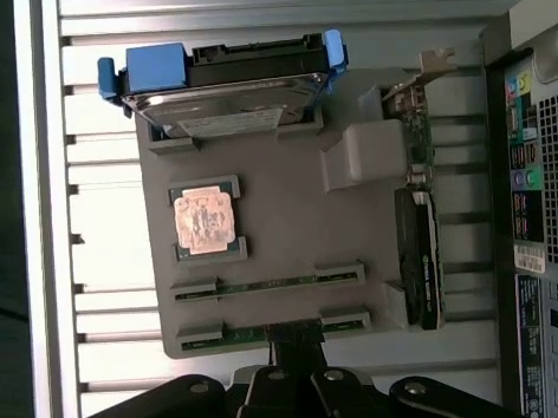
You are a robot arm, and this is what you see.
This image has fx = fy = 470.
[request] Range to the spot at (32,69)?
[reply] 0.361m
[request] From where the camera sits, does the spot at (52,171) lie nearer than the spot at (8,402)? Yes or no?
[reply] yes
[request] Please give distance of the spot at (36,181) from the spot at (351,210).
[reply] 0.251m
